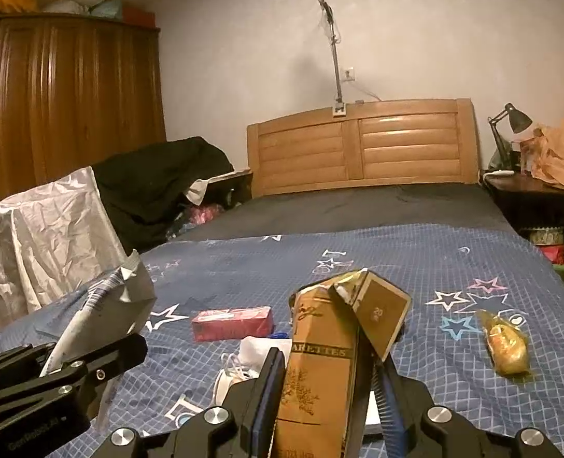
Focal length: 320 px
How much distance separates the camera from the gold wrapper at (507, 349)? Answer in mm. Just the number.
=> 268
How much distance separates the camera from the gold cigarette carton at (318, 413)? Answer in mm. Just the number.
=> 85
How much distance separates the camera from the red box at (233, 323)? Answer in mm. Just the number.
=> 482
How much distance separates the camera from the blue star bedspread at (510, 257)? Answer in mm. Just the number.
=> 574
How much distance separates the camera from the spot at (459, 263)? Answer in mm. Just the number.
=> 606
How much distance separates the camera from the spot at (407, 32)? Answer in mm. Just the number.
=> 1586
